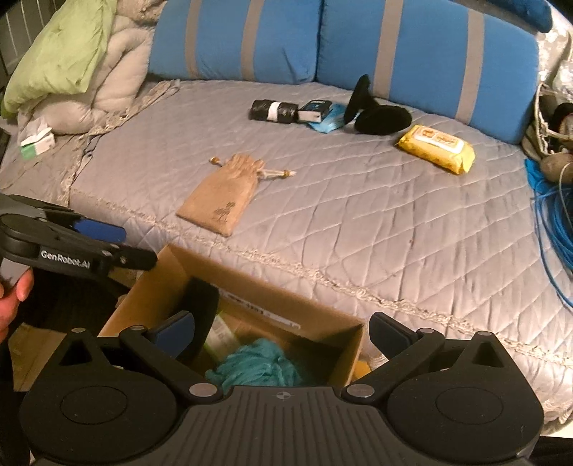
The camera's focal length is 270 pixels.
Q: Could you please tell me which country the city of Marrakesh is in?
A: Morocco
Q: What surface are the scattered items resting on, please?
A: They are resting on a pale quilted cover that looks like a bedspread.
Q: Find the distance between the spot at pixel (230,305) and the camera.
A: ~35.2 centimetres
Q: Looking at this photo, what's the depth of the teal pouf at pixel (258,365)?
A: ~28.2 centimetres
Q: Answer this for the image: the spot at pixel (301,156) closer to the camera than the spot at pixel (306,309)? Return a boolean.
A: false
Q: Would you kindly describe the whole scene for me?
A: A black gripper with rounded pads reaches in over an open box holding a teal bunched-up item and a few other things. Beyond it, several small objects, including a yellow package and some black items, lie on a pale quilted cover. Blue cushions with tan stripes line the back, and part of a person's hand is visible at the left edge.
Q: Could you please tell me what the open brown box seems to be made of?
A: It seems to be made of cardboard.
Q: What's the straight distance from the spot at pixel (95,149) over to the teal pouf at pixel (258,365)?
A: ~66.0 centimetres
